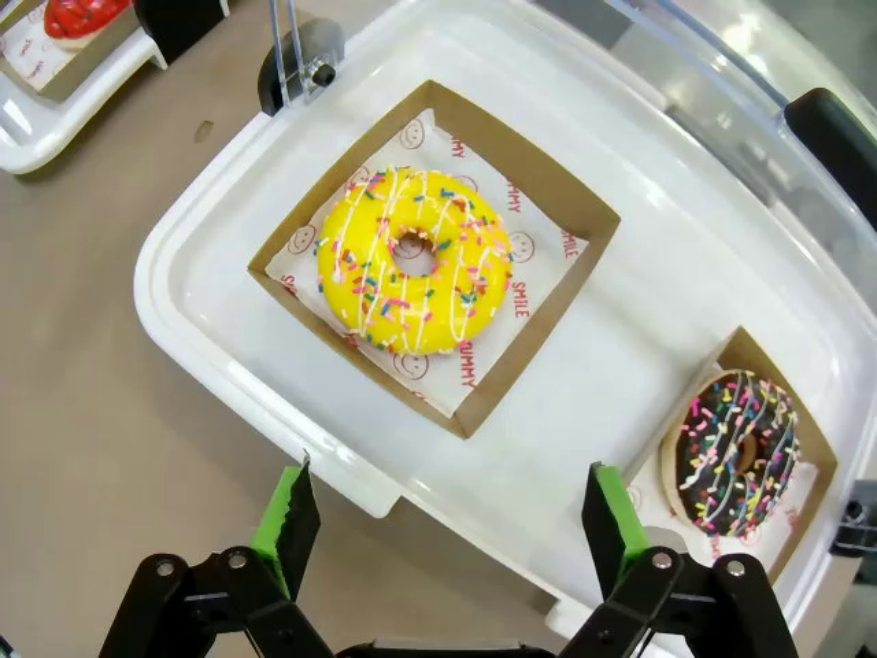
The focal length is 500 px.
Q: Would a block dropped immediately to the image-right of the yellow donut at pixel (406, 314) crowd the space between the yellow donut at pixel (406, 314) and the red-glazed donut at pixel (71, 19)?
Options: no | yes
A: no
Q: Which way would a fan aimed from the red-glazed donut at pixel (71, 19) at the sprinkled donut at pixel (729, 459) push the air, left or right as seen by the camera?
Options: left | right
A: right
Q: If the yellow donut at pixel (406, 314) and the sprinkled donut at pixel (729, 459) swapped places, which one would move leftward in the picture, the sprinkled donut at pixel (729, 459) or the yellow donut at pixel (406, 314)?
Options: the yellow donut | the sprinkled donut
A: the sprinkled donut
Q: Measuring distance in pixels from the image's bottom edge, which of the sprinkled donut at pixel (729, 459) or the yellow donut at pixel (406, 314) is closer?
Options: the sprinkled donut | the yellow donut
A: the sprinkled donut
